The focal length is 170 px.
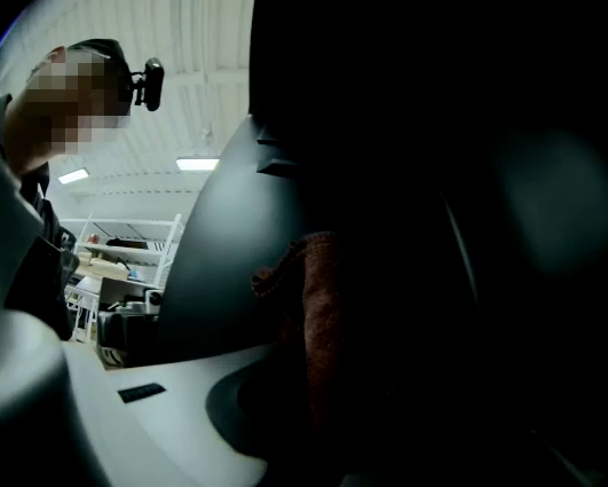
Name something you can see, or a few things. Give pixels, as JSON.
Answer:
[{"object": "reddish-brown fuzzy cloth", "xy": [318, 301]}]

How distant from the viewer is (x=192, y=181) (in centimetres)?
271.9

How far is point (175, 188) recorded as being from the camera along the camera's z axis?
2833 mm

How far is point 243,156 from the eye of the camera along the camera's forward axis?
0.204 meters

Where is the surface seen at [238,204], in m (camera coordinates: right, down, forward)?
(-0.065, -0.039, 0.168)

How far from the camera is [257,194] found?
0.175 meters

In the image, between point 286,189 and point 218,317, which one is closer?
point 218,317

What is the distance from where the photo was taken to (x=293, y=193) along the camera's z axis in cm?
17.9

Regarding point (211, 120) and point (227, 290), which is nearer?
point (227, 290)

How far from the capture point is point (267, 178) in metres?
0.186

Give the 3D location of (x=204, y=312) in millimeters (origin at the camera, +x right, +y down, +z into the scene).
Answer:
(-78, 51, 120)

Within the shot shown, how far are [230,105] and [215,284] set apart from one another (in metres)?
2.439

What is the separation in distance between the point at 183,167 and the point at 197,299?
2.586m

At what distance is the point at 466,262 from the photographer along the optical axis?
14.5 cm

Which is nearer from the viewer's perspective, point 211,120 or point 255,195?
point 255,195

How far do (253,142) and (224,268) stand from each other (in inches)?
6.95

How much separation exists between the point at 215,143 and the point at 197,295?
108.05 inches

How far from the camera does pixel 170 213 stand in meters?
2.996
